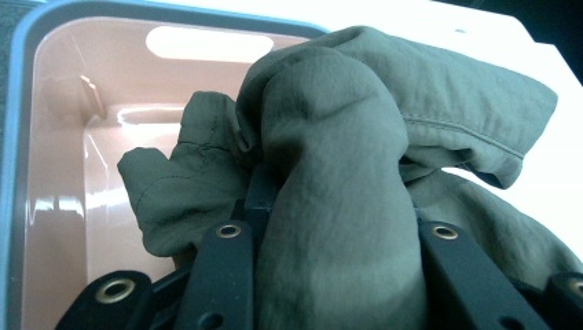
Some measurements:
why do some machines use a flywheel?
It stores rotational energy and helps keep the speed steady.
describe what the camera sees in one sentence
A dark grey-green piece of fabric is bunched up between black gripper fingers, partly over a plastic bin with a blue rim, with a bright white surface to the right.
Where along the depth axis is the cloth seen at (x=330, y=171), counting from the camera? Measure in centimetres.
roughly 7.0 centimeters
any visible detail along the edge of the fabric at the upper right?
A line of stitching
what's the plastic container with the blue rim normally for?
Storing or carrying things
